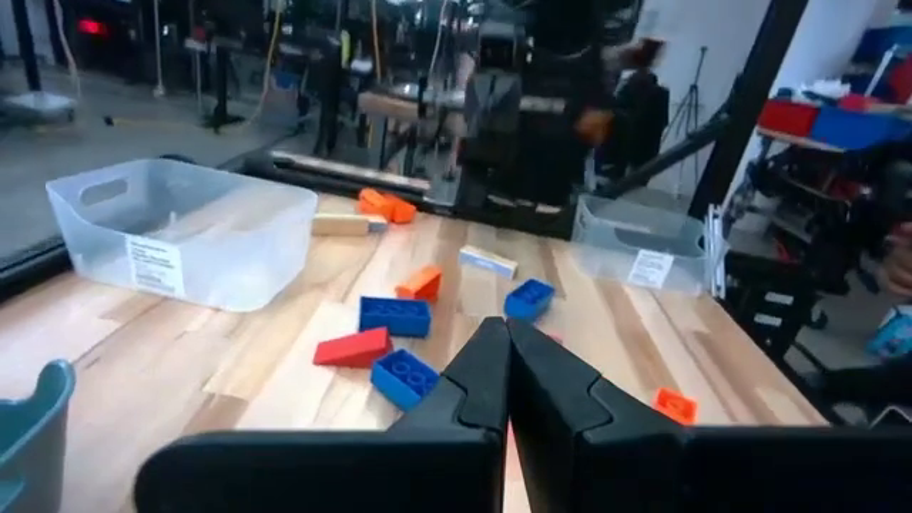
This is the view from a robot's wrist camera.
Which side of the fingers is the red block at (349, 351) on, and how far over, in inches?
left: 3.9
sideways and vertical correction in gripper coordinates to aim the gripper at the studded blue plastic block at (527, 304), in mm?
right: 60, then down: 153
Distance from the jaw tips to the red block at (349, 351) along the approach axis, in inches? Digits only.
9.0
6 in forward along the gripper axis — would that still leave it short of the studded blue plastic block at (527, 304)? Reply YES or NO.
YES
